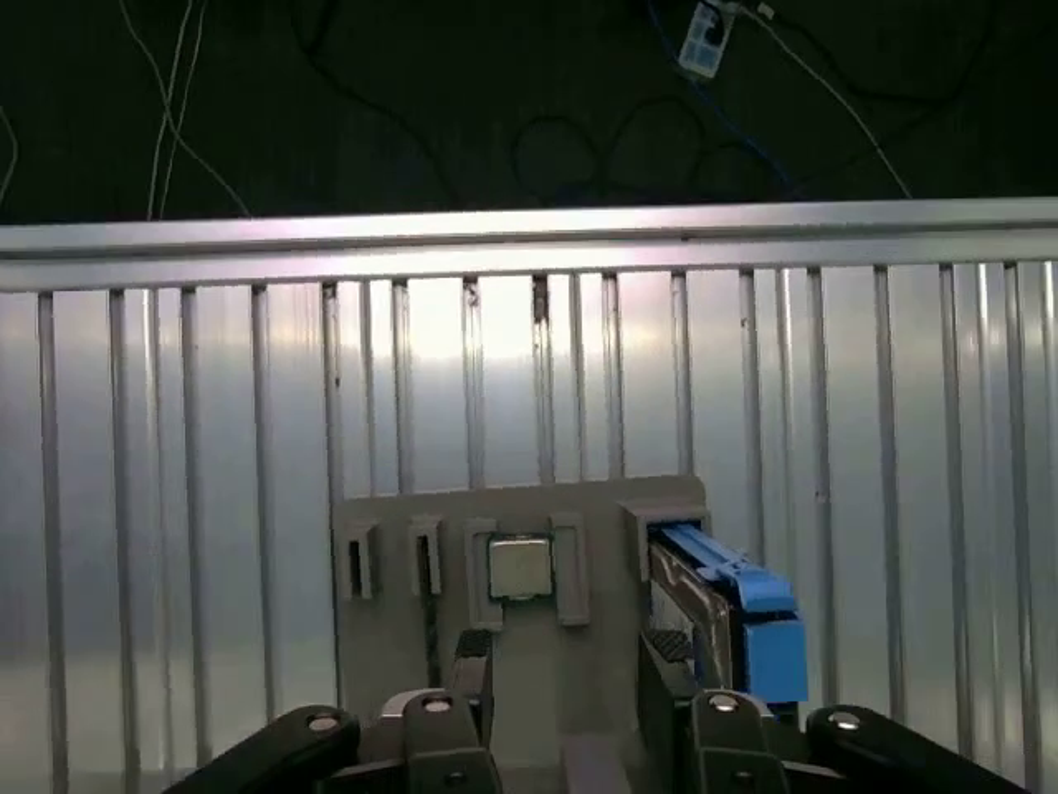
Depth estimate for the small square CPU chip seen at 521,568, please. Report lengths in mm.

Around 352 millimetres.

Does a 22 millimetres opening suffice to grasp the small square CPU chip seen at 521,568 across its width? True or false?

false

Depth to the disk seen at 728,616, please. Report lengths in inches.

Looks like 8.6 inches.

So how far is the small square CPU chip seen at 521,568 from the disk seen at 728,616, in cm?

Roughly 15.0 centimetres in a straight line.

